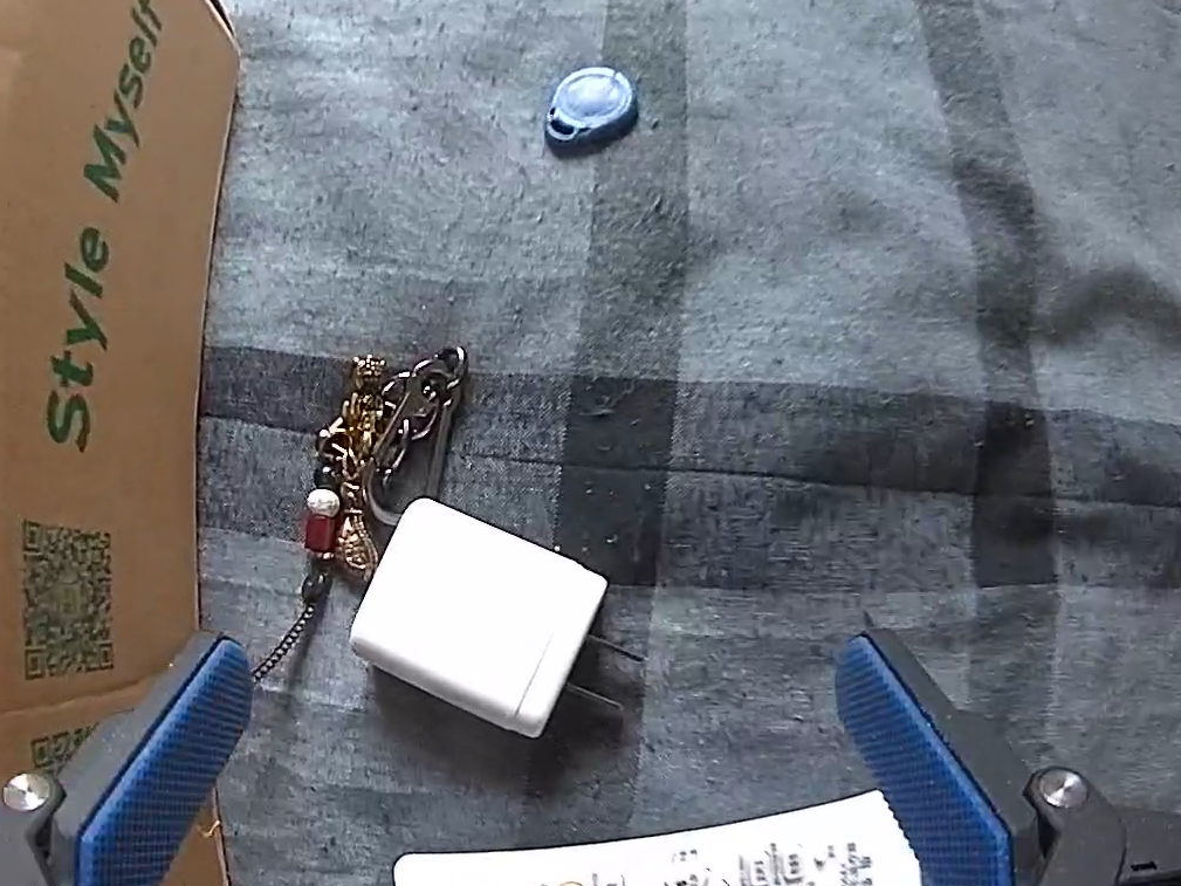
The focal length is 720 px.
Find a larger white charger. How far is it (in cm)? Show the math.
Location: (480, 613)
Edge pixels: (376, 570), (575, 662)
Span in the image = √((575 − 376)² + (662 − 570)²) = 219 px
Physical span ≈ 5.0 cm
Distance = focal length × physical span / span in the image = 720 × 5.0 / 219 = 16.4 cm
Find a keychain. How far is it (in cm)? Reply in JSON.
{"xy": [376, 448], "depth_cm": 18.6}
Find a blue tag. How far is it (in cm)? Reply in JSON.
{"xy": [591, 110], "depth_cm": 20.5}
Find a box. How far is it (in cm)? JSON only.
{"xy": [84, 318], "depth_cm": 13.7}
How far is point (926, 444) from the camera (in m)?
0.17
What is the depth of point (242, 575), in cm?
18.3
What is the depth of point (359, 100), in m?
0.21
